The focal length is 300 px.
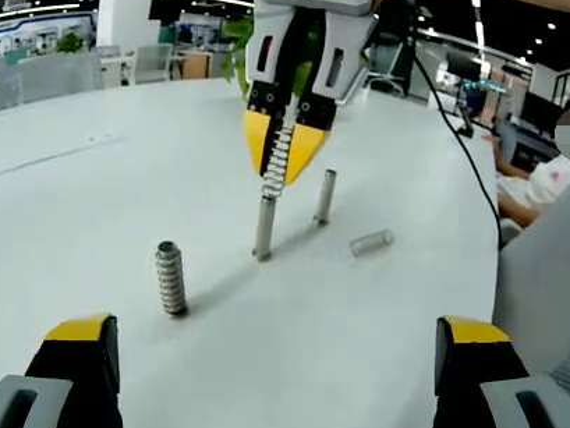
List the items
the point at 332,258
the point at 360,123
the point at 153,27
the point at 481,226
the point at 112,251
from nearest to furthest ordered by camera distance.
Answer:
1. the point at 112,251
2. the point at 332,258
3. the point at 481,226
4. the point at 360,123
5. the point at 153,27

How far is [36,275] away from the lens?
0.17 meters

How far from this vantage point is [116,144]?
0.42m

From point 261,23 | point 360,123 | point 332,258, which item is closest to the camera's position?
point 261,23

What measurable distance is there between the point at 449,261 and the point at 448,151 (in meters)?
0.54

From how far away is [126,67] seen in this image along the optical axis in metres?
2.46

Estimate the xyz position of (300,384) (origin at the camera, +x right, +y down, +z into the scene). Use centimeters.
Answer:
(1.0, 10.1, 15.4)

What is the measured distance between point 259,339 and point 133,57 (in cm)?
318.4

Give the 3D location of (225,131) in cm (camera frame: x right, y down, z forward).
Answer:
(-11.3, -15.5, 53.6)

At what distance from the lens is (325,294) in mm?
222

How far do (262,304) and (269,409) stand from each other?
0.08 meters

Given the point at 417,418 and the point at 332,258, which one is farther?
the point at 332,258

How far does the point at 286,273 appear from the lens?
0.775 ft

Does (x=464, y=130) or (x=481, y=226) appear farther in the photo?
(x=464, y=130)

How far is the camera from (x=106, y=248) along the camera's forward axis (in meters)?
0.22

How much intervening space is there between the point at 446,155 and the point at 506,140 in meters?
2.69

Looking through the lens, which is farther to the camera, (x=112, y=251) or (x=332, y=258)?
(x=332, y=258)

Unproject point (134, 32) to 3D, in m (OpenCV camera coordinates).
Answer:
(-2.499, -3.008, 3.782)

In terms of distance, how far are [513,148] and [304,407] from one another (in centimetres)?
319.3

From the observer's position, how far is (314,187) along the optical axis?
1.253 feet

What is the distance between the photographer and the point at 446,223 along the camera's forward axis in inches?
13.64

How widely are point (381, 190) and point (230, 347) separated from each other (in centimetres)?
31.5

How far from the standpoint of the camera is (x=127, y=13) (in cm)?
352.5
